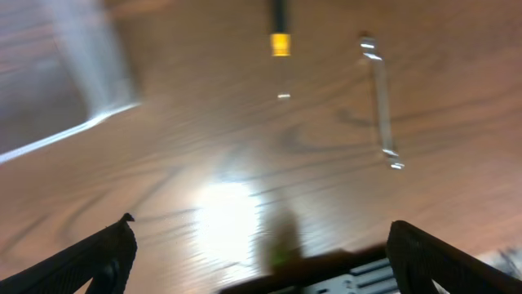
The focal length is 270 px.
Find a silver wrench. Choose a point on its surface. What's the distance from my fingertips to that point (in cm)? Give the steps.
Where the fingertips would meet: pixel (258, 243), depth ≈ 9.5 cm
Silver wrench: pixel (369, 44), depth ≈ 30.6 cm
Forward = object depth - fingertip depth = 30.6 - 9.5 = 21.1 cm
Right of the fingertips ≈ 12.9 cm
Down from the fingertips ≈ -15.2 cm
Straight-line distance = sqrt(forward^2 + right^2 + down^2) = sqrt(21.1^2 + 12.9^2 + (-15.2)^2) = 29.0 cm
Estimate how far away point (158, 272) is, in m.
0.373
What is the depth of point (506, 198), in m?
0.348
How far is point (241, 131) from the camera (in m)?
0.328
